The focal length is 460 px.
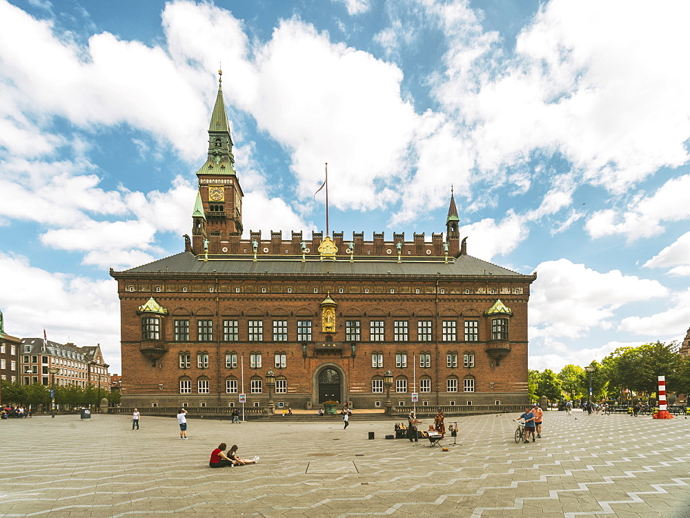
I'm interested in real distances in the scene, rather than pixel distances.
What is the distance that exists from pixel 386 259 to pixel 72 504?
164 ft

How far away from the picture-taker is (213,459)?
58.1 ft

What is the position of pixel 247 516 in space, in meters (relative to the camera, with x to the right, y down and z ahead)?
(-2.40, 6.35, 11.38)

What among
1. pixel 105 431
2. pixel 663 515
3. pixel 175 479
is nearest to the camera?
pixel 663 515

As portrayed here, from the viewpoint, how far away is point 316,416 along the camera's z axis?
46656 mm

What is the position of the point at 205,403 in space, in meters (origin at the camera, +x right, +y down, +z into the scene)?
(-16.08, 16.67, 53.16)

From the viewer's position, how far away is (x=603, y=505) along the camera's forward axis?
39.7ft

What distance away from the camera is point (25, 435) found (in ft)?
101

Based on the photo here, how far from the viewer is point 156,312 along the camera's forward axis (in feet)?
172

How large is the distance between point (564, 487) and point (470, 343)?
141ft

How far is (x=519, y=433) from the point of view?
24797 mm

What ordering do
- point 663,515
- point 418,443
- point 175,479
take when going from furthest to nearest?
point 418,443 → point 175,479 → point 663,515

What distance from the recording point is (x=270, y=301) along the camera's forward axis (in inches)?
2176

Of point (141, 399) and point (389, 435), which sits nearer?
point (389, 435)

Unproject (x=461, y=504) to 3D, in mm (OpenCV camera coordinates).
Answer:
(3158, 6633, 12477)

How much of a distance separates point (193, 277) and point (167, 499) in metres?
43.7

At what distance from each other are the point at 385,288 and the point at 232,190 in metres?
31.6

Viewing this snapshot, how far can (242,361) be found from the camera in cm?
5406

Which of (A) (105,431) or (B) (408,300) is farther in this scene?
(B) (408,300)

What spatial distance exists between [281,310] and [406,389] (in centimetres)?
1767

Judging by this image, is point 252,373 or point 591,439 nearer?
point 591,439

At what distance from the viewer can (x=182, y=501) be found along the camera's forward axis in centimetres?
1279

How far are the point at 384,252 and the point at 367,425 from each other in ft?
88.5
